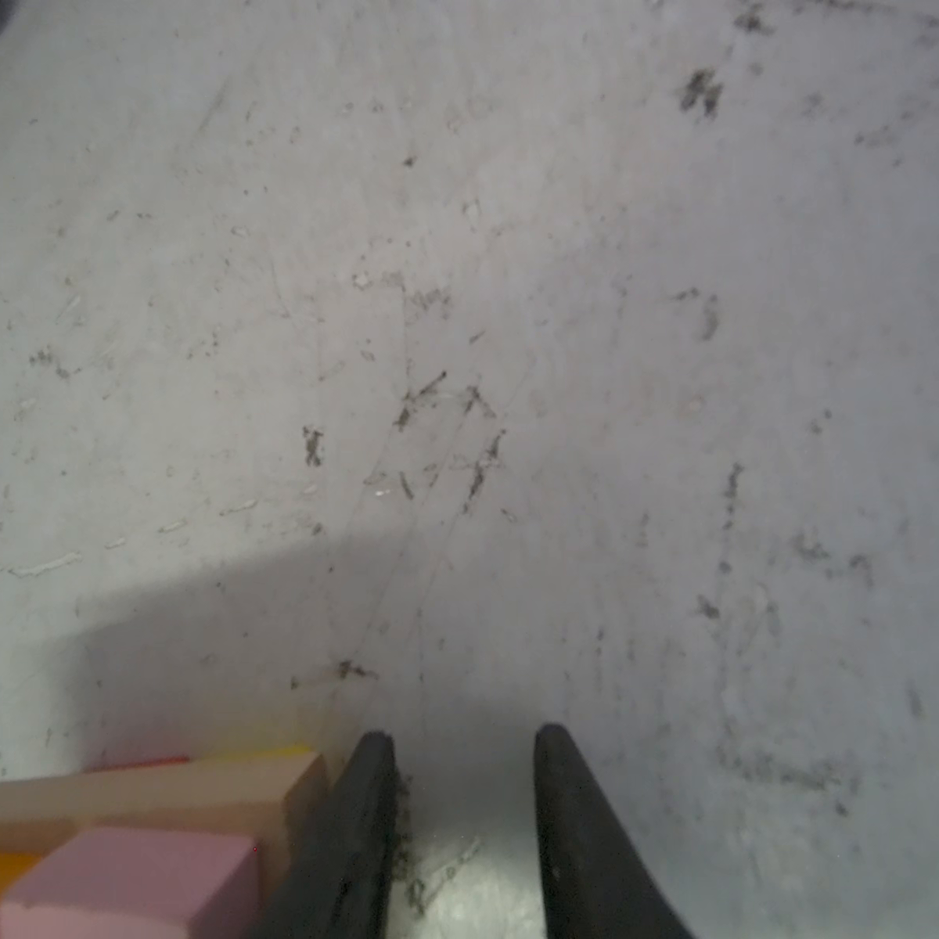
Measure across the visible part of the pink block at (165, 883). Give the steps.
Physical size ≈ 3.2 cm
Edge pixels: (15, 883), (258, 883)
Size in the image = 258 - 15 = 243 px
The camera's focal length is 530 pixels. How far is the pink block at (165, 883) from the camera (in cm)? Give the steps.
Depth = focal length · physical size / size in the image = 530 · 3.2 / 243 = 7.0 cm
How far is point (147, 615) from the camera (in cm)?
11.5
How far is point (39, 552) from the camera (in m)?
0.122
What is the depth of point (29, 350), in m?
0.124
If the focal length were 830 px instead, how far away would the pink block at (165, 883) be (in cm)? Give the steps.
Depth = focal length · physical size / size in the image = 830 · 3.2 / 243 = 10.9 cm
